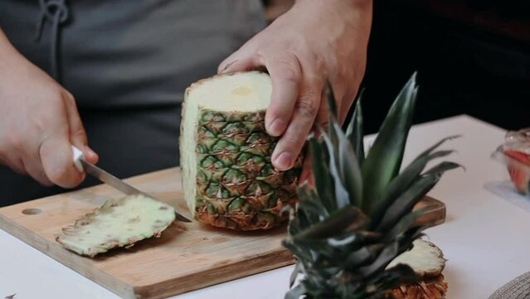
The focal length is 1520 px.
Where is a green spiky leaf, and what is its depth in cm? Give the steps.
Position in the image: (388, 147)
Endpoints: (367, 210), (415, 74)
Size in pixels = sqrt((415 - 367)^2 + (210 - 74)^2) = 144 px
True size ≈ 10.4 cm
Depth = focal length * true size / size in pixels = 1520 * 10.4 / 144 = 109.8 cm
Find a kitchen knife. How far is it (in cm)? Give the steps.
Position in the image: (110, 178)
Endpoints: (74, 158), (189, 222)
Size in pixels = sqrt((189 - 74)^2 + (222 - 158)^2) = 132 px
True size ≈ 11.9 cm
Depth = focal length * true size / size in pixels = 1520 * 11.9 / 132 = 137.0 cm
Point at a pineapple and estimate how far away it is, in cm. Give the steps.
Position in the image: (233, 154)
Endpoints: (218, 76), (246, 229)
Size in pixels = sqrt((246 - 218)^2 + (229 - 76)^2) = 156 px
True size ≈ 13.4 cm
Depth = focal length * true size / size in pixels = 1520 * 13.4 / 156 = 130.6 cm
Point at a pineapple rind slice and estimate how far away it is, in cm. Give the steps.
Position in the image: (117, 225)
Endpoints: (58, 242), (172, 208)
Size in pixels = sqrt((172 - 58)^2 + (242 - 208)^2) = 119 px
True size ≈ 10.2 cm
Depth = focal length * true size / size in pixels = 1520 * 10.2 / 119 = 130.3 cm
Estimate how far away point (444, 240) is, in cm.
133.6
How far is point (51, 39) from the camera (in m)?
1.582
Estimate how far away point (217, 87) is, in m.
1.344
